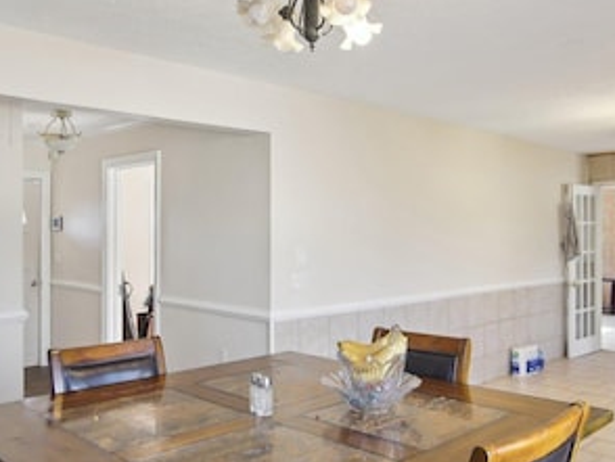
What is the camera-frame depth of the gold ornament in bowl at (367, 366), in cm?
204.7
